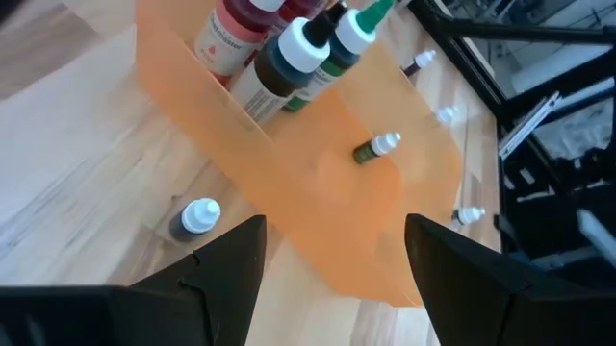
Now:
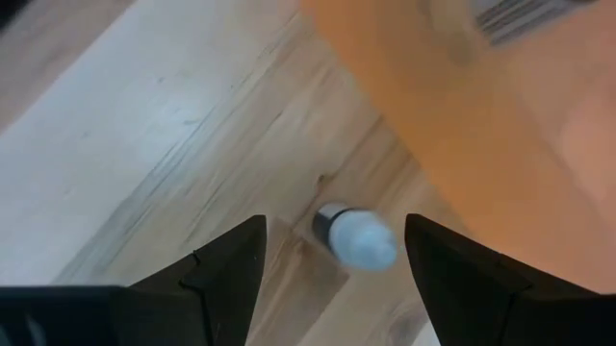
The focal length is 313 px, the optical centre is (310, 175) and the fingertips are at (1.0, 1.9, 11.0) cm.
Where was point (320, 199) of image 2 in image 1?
[173, 211]
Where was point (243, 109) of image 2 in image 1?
[113, 155]
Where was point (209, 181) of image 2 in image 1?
[86, 203]
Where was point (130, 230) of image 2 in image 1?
[13, 241]
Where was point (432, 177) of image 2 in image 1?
[246, 195]
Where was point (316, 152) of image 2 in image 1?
[168, 181]
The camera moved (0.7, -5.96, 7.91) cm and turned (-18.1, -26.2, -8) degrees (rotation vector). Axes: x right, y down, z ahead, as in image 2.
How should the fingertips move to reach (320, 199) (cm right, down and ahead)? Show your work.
In image 1: (173, 211)
Lens distortion: small
Without the rotation = (173, 211) rotated by (18.1, 26.2, 8) degrees = (327, 102)
Parallax in y = 102 − 199 = -97 px
Pixels from centre = 102 − 175 = -73 px
Depth = (focal length × move down − pixels from centre × move ahead) ÷ parallax = (313 × (-5.96) − (-73) × 7.91) ÷ (-97) = (-1865.48 − (-577.43)) ÷ (-97) = -1288.05 ÷ (-97) = 13.3 cm
Right of the camera = (x − centre x) × depth ÷ focal length = (320 − 310) × 13.3 ÷ 313 = 0.4 cm
Down from the camera = (y − centre y) × depth ÷ focal length = (199 − 175) × 13.3 ÷ 313 = 1.0 cm
From the fingertips = (right, down, depth) − fingertips = (0.4, 1.0, 13.3) − (1.0, 1.9, 11.0) = (-0.6, -0.9, 2.3) cm
Is that point where the fingertips would close? no
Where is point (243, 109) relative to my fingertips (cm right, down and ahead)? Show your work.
In image 1: (113, 155)
Lens distortion: small
Without the rotation = (113, 155) rotated by (18.1, 26.2, 8) degrees = (281, 44)
Parallax in y = 44 − 109 = -65 px
Pixels from centre = 44 − 175 = -131 px
Depth = (focal length × move down − pixels from centre × move ahead) ÷ parallax = (313 × (-5.96) − (-131) × 7.91) ÷ (-65) = (-1865.48 − (-1036.21)) ÷ (-65) = -829.27 ÷ (-65) = 12.8 cm
Right of the camera = (x − centre x) × depth ÷ focal length = (243 − 310) × 12.8 ÷ 313 = -2.7 cm
Down from the camera = (y − centre y) × depth ÷ focal length = (109 − 175) × 12.8 ÷ 313 = -2.7 cm
From the fingertips = (right, down, depth) − fingertips = (-2.7, -2.7, 12.8) − (1.0, 1.9, 11.0) = (-3.7, -4.6, 1.8) cm
Is that point where the fingertips would close? no
